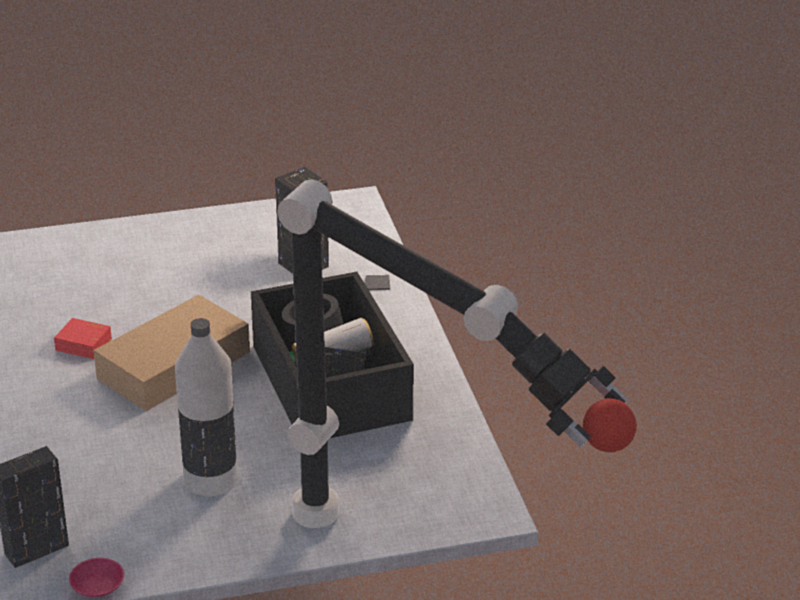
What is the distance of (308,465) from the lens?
2845 mm

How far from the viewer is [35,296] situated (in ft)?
11.275

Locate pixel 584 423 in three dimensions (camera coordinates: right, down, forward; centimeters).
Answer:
(25.5, 17.1, 252.8)

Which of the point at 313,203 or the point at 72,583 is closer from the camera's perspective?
the point at 313,203

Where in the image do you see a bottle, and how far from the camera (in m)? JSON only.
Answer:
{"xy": [206, 414], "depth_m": 2.869}

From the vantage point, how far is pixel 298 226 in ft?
8.492

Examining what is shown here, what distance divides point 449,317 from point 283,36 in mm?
1732

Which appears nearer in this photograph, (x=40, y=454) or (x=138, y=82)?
(x=40, y=454)

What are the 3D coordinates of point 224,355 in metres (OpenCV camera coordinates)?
(-0.274, 0.087, 2.859)

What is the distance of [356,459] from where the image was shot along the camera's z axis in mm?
3043

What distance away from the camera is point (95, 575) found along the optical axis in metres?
2.801

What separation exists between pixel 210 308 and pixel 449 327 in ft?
4.993

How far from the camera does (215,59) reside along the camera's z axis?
19.680 ft

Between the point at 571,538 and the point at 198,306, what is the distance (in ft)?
3.903

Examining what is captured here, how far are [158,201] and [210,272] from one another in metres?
1.792

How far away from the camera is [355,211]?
3696 millimetres

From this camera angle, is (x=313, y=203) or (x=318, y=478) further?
(x=318, y=478)

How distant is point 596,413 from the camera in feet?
8.246
